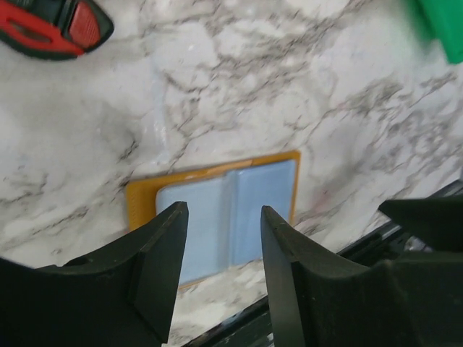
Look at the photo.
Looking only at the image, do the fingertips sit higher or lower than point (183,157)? lower
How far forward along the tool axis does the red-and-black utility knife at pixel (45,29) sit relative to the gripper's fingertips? around 0.045 m
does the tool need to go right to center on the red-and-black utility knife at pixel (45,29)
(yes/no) no
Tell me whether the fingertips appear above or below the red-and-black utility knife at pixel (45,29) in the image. below
